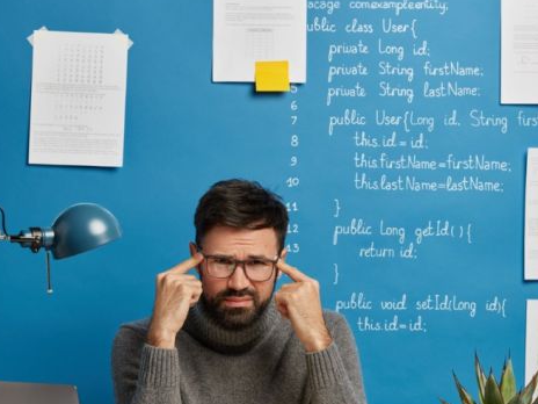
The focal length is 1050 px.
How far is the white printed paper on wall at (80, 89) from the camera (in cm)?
286.9
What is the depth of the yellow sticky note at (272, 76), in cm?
288.9
